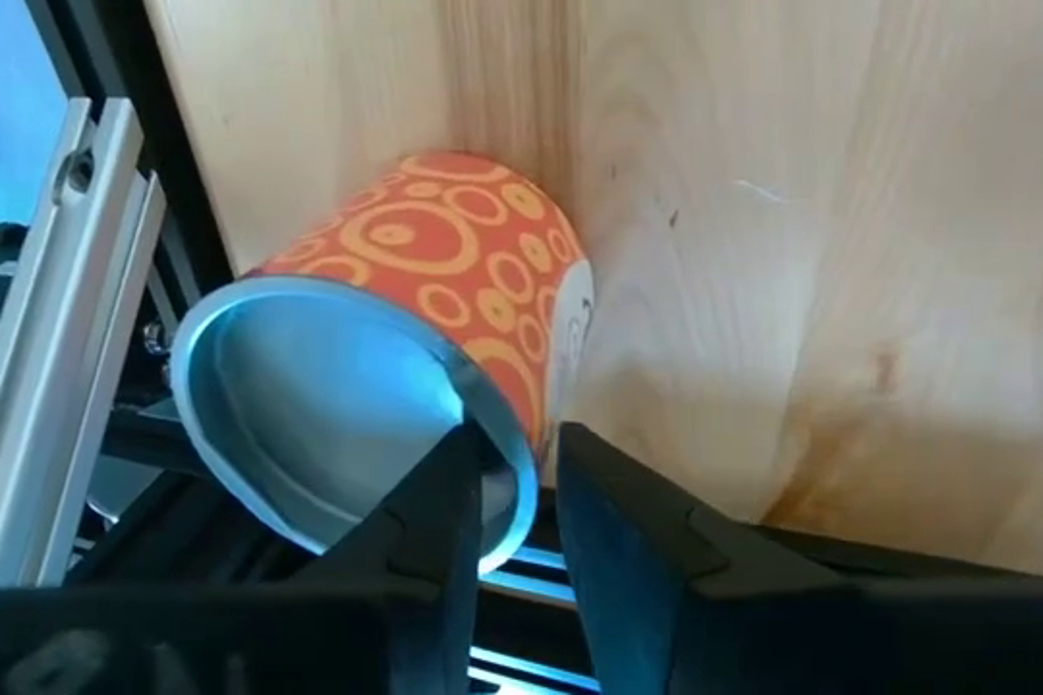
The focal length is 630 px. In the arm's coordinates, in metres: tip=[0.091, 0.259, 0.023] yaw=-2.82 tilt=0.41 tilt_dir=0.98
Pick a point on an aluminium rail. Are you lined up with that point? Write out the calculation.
Aluminium rail: pixel (47, 309)
Going straight down, the gripper lands at: (579, 325)
Error right in the image ≈ -0.111 m
Error up in the image ≈ 0.005 m
Image right, in the arm's axes = (cos(yaw), sin(yaw)) = (cos(-2.82), sin(-2.82)) = (-0.949, -0.316)
Image up, in the arm's axes = (-sin(yaw), cos(yaw)) = (0.316, -0.949)
Move = error right × image right + error up × image up = -0.111 × (-0.949, -0.316) + 0.005 × (0.316, -0.949) = (0.107, 0.030) m
Target = tip + move = (0.091, 0.259) + (0.107, 0.030) = (0.198, 0.289) m
Length of the move = √(0.107² + 0.030²) = 0.111 m
Lined up (within 0.02 m)? 0.111 ≥ 0.02, so no
